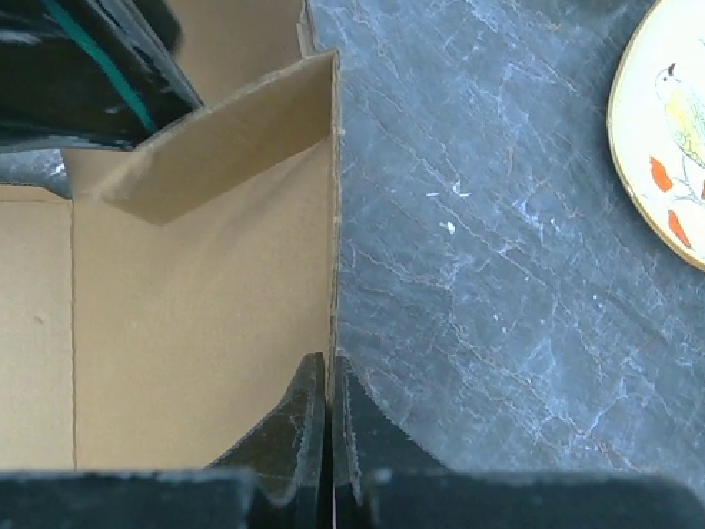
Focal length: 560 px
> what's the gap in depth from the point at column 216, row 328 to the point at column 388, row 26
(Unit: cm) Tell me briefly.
Roughly 14.1cm.
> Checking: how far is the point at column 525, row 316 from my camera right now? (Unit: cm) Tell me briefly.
Around 36.2cm.
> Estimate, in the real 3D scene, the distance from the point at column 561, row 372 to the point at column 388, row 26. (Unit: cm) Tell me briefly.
Roughly 24.5cm.
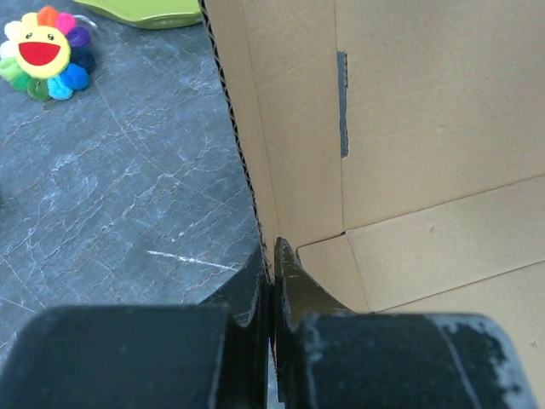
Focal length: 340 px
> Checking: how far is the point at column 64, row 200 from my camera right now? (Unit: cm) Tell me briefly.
Around 24.2cm.
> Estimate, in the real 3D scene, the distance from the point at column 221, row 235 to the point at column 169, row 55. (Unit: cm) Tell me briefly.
Roughly 15.2cm.
